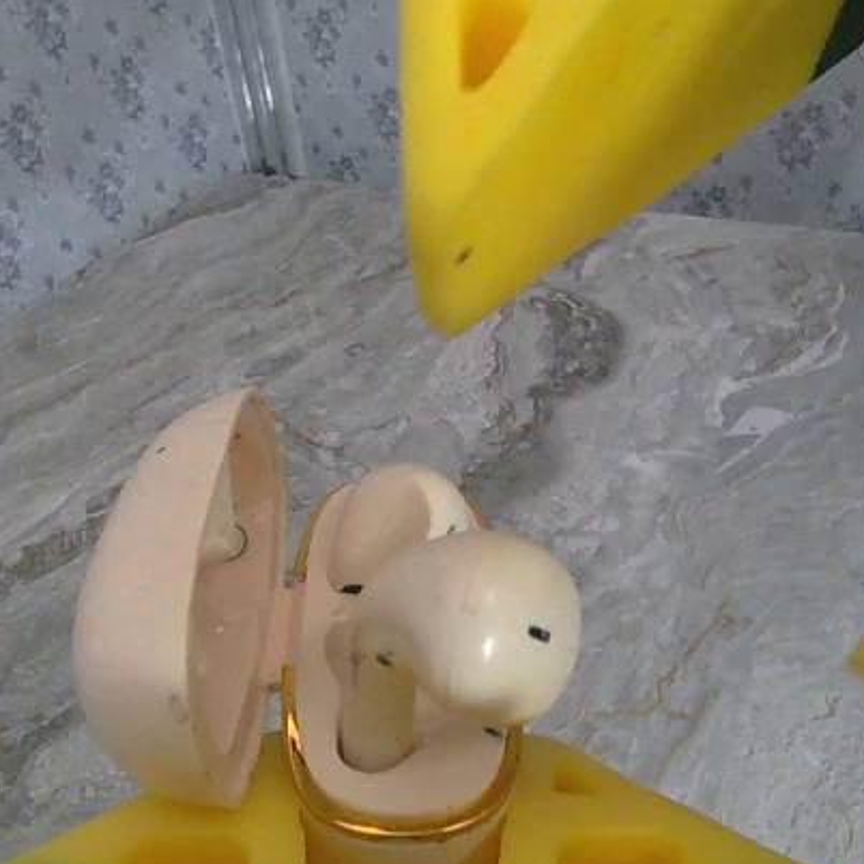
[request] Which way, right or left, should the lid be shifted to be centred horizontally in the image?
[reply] right
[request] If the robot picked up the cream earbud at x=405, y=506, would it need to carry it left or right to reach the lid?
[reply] left
